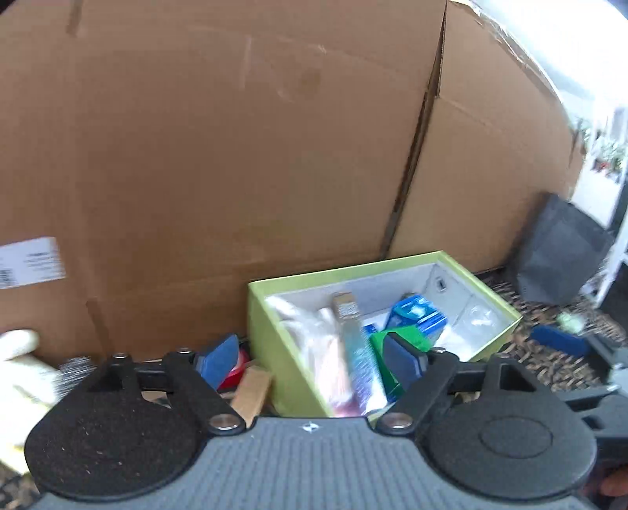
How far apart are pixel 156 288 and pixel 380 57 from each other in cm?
29.3

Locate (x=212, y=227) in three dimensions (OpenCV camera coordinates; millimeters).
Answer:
(-81, -32, 233)

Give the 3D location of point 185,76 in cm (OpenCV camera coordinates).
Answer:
(-8.6, -13.1, 15.7)

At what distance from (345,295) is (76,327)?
28.4 cm

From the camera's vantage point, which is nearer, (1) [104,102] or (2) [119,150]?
(1) [104,102]

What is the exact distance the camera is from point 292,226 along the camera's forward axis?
0.275 metres

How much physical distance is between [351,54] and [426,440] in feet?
0.871

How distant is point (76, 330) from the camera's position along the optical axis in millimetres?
207

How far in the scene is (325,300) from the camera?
317 mm

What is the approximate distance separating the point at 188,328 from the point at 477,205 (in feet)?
1.434

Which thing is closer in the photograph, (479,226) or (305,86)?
(305,86)

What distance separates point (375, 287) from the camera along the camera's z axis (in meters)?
0.348

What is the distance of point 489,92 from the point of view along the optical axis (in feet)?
0.943

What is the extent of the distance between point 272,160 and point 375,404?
8.43 inches

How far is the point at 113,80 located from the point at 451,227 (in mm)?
440

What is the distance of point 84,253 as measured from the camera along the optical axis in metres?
0.183

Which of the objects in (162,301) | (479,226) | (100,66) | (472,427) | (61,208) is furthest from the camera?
(479,226)

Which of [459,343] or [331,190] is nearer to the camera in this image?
[331,190]

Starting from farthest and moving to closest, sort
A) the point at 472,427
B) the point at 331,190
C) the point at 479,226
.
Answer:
1. the point at 479,226
2. the point at 331,190
3. the point at 472,427

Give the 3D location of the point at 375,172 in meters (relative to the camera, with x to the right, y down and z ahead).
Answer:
(0.068, -0.097, 0.287)

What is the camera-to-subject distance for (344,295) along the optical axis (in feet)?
1.044

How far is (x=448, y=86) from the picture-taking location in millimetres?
258

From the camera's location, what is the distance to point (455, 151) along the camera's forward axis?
1.033 feet
